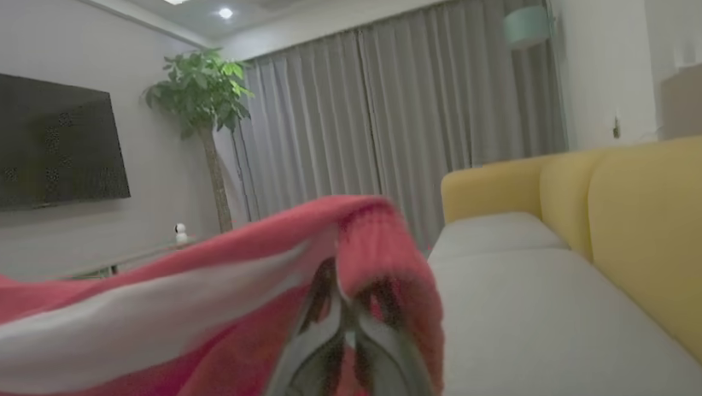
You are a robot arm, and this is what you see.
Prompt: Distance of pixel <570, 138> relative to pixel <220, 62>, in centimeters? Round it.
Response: 276

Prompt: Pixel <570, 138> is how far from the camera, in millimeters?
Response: 3212

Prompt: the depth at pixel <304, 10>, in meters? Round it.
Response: 3.88

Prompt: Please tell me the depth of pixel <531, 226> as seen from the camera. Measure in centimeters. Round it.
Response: 203

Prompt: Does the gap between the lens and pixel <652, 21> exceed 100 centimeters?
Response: Yes

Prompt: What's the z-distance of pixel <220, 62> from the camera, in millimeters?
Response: 3430

